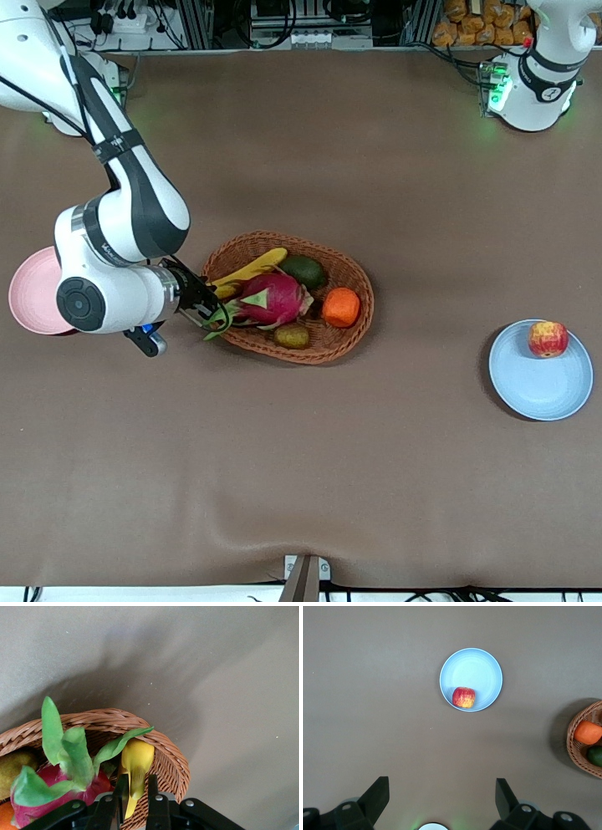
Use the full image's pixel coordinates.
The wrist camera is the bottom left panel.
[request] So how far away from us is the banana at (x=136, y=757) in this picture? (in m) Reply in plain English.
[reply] From where the picture was taken, the banana at (x=136, y=757) is about 0.172 m away.
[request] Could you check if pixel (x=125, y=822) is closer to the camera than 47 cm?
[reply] yes
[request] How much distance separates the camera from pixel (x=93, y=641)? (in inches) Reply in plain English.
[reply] Pixel (x=93, y=641) lies at roughly 7.4 in from the camera.
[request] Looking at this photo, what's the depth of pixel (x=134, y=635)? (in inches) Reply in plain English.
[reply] Relative to the camera, pixel (x=134, y=635) sits at a depth of 7.5 in.
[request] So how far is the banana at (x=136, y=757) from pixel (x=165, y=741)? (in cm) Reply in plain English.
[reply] distance from the banana at (x=136, y=757) to pixel (x=165, y=741) is roughly 4.1 cm
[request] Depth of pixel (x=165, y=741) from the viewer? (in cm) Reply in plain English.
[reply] Pixel (x=165, y=741) is at a depth of 19.6 cm.
